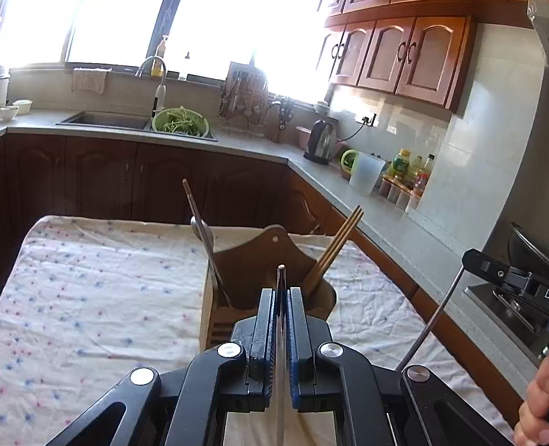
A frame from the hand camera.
In this image, the depth of pixel [463, 248] is roughly 805 millimeters.
Looking through the camera, pixel [444, 31] is about 788 millimeters away.
From the lens, pixel [464, 349] is about 469 millimeters away.
Seen from the camera, pixel [159, 389] lies at a depth of 61 millimeters.
